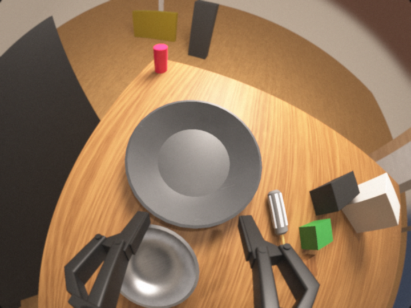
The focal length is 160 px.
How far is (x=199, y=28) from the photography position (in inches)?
42.66

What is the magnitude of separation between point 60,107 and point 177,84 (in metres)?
0.470

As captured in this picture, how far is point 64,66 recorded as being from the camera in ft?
1.013

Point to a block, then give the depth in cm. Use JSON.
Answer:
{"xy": [316, 234], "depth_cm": 14.1}

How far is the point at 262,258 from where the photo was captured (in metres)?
0.065

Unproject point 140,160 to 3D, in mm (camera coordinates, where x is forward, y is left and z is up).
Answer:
(164, 71, -7)

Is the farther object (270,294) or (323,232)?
(323,232)

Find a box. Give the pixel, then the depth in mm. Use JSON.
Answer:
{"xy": [335, 194], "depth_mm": 151}

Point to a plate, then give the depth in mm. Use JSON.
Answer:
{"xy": [193, 164], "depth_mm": 184}

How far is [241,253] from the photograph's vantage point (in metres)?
0.152

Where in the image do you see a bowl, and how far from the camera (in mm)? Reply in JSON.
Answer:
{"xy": [161, 270], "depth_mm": 129}

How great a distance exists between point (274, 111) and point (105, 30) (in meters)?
2.790

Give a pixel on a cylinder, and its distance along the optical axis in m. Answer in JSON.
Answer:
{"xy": [160, 58], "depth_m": 0.217}

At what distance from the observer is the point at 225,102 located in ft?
0.784

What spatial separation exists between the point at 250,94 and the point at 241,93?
0.062 ft

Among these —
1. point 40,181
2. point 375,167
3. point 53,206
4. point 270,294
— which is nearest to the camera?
point 270,294

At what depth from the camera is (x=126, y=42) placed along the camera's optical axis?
4.559 feet

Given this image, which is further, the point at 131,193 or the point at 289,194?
the point at 289,194

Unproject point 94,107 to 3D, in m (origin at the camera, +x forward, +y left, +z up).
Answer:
(0.971, 0.849, 0.360)

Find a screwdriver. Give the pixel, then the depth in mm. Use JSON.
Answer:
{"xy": [278, 213], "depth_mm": 162}

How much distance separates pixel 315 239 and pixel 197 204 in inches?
5.97

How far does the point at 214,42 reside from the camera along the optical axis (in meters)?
1.598

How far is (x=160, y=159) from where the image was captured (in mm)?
180
